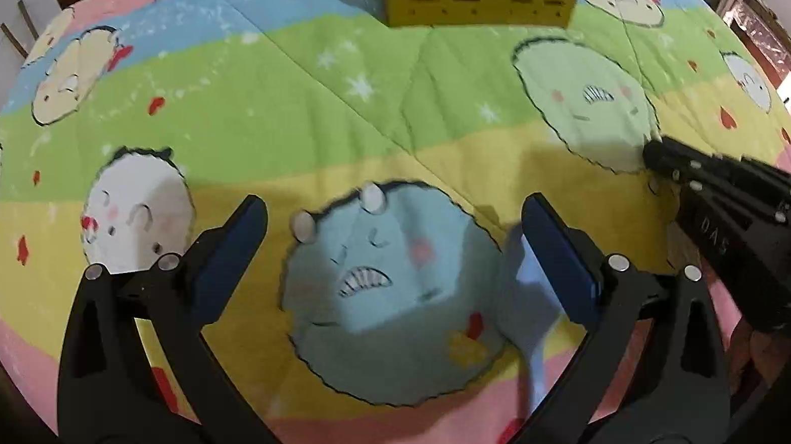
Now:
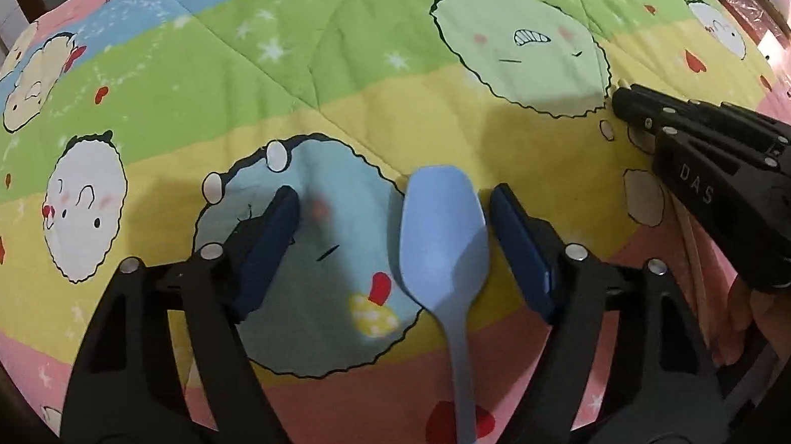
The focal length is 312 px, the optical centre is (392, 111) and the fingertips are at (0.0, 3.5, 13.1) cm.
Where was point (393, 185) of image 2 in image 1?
[487, 233]
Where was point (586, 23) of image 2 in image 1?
[640, 80]
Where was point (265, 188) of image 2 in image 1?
[360, 230]
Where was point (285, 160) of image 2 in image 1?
[381, 203]
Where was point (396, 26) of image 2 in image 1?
[483, 75]
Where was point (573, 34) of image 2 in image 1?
[630, 91]
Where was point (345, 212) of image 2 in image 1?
[445, 257]
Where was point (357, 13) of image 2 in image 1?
[444, 56]
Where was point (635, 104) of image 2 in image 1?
[665, 157]
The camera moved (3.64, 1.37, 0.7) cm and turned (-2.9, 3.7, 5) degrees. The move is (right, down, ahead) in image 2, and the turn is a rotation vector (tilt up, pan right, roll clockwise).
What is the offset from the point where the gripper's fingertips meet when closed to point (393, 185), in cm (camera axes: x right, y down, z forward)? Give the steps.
Same point in image 1: (487, 233)
Lens distortion: too large to triangulate
Depth by eye ~ 11.9 cm
Right of the camera = (x - centre x) * depth / focal length = (393 - 392) * 11.9 / 312 = 0.0 cm
Down from the camera = (y - centre y) * depth / focal length = (185 - 111) * 11.9 / 312 = 2.8 cm
From the fingertips = (right, down, depth) - fingertips = (0.0, 2.8, 11.9) - (0.0, 3.5, 13.1) = (0.0, -0.7, -1.2) cm
Between the fingers? yes
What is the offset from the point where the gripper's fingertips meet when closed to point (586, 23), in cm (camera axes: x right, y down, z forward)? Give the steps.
Same point in image 1: (640, 80)
Lens distortion: too large to triangulate
Depth by eye ~ 18.5 cm
Right of the camera ~ 13.8 cm
Down from the camera ~ -6.2 cm
From the fingertips = (right, down, depth) - fingertips = (13.8, -6.2, 18.5) - (0.0, 3.5, 13.1) = (13.8, -9.7, 5.4) cm
Between the fingers? no
